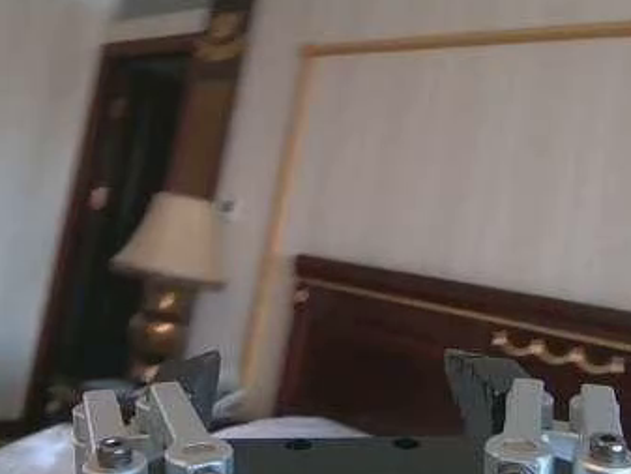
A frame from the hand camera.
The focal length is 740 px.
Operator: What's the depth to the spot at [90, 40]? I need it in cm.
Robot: 388.2 cm
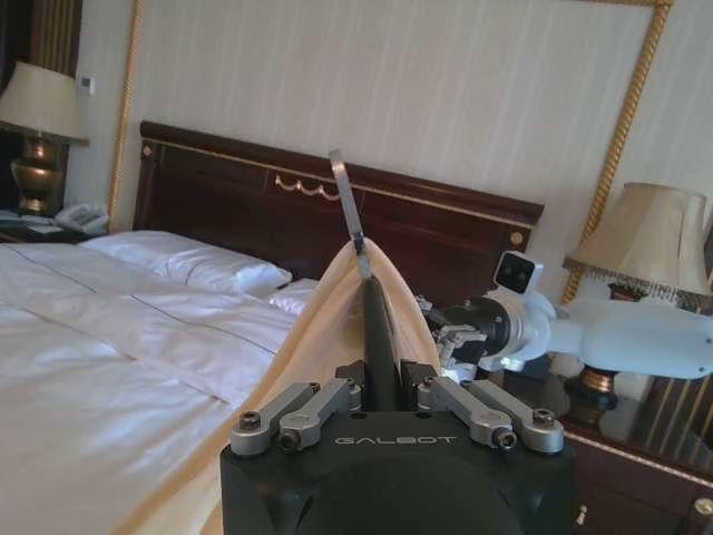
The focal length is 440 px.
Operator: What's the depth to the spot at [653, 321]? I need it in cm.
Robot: 53.4 cm
